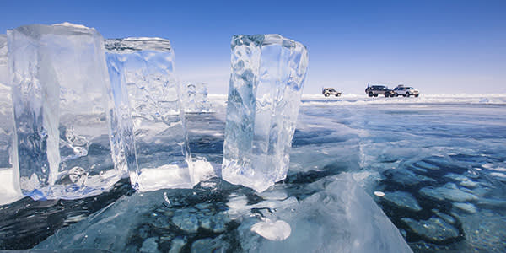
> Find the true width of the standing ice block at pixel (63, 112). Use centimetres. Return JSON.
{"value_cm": 43.3}
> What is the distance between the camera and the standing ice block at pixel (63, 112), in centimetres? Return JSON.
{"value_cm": 114.8}
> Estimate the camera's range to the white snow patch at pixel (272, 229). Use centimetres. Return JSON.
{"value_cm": 94.2}
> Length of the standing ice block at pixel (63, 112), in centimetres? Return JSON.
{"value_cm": 75.5}
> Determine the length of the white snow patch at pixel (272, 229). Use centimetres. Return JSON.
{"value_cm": 14.6}
